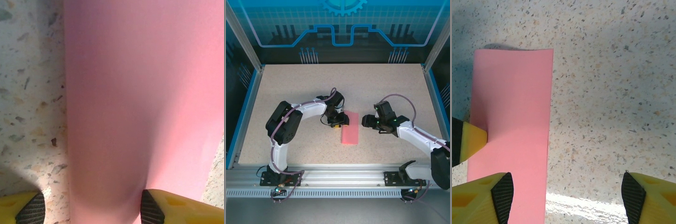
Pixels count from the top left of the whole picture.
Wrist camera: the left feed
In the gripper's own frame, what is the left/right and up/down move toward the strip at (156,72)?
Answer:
Right by 0.9 inches, up by 1.8 inches
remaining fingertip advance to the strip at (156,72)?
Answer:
0.6 inches
